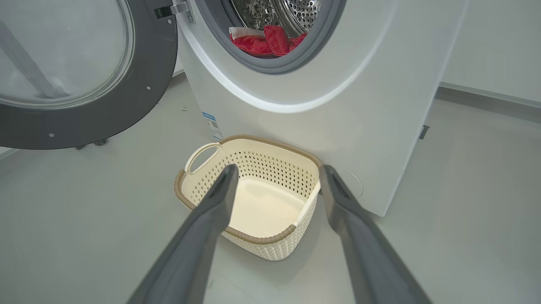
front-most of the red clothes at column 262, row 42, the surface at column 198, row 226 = The surface at column 198, row 226
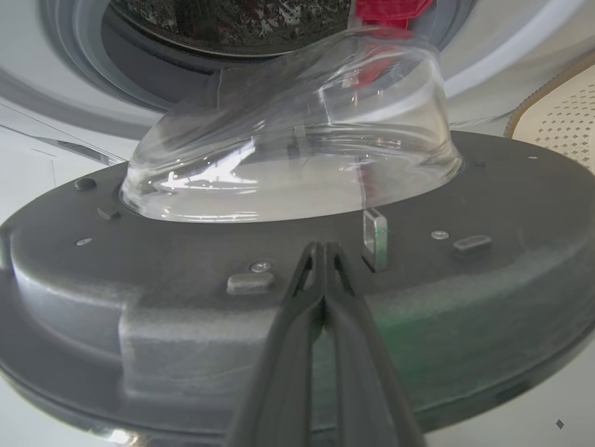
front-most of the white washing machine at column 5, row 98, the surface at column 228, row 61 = The white washing machine at column 5, row 98
